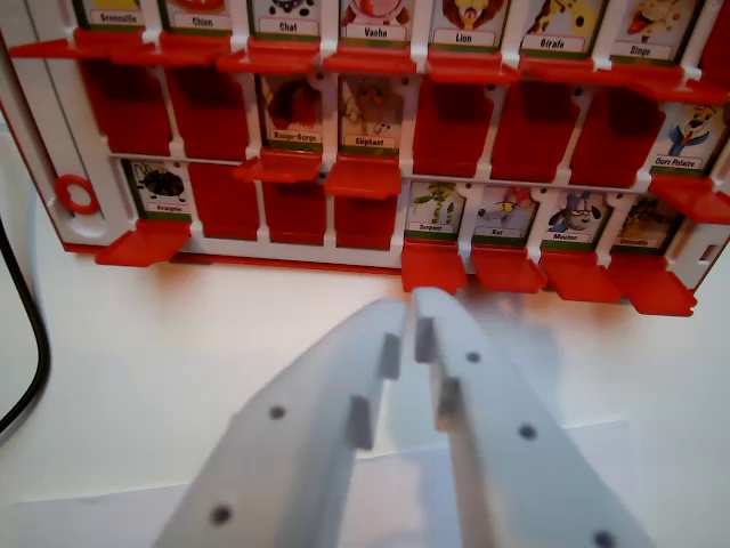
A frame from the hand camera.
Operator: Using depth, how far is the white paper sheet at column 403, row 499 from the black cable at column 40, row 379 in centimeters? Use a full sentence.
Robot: Between the white paper sheet at column 403, row 499 and the black cable at column 40, row 379, the distance is 18.4 cm.
